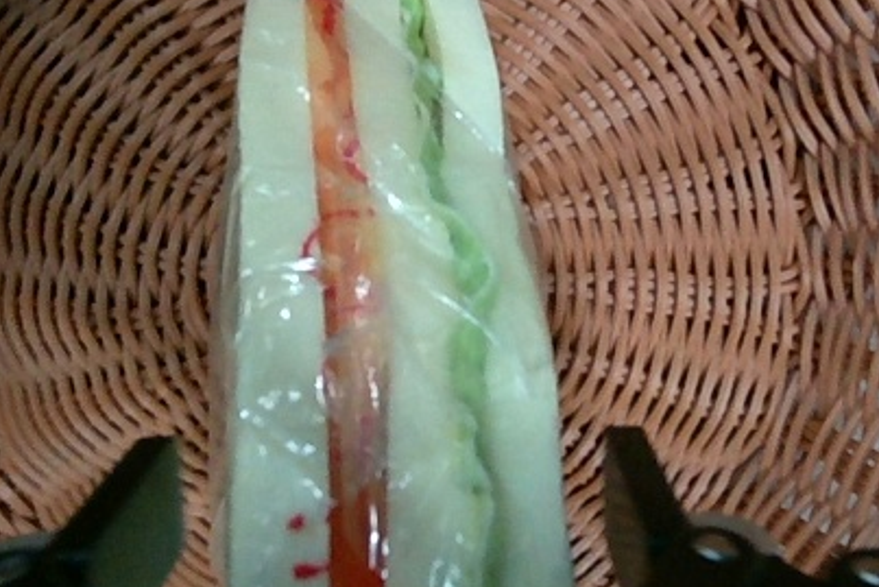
The straight-line distance between the gripper tips and the sandwich near 387,356 is 49 millimeters.
Aligning the claw with the basket near 784,116 in the gripper's frame takes 79 millimeters right and 58 millimeters up.
